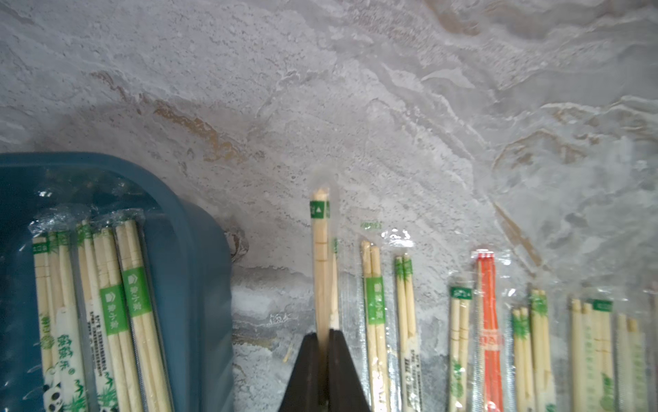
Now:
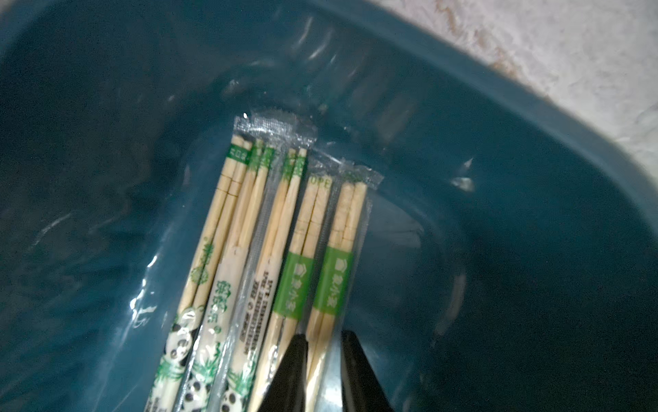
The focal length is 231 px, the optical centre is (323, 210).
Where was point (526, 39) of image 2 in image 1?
[172, 90]
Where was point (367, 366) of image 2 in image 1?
on the gripper
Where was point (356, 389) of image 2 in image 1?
on the gripper
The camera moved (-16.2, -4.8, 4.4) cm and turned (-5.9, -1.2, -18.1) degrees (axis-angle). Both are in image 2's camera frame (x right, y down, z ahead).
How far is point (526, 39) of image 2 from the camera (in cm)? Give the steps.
Same point in image 1: (172, 90)
Lens distortion: small, but non-square pixels can throw off triangulation
Estimated depth: about 10.6 cm
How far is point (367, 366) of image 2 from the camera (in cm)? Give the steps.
Same point in image 1: it moves with the camera, so can't triangulate
Estimated depth: about 7.1 cm
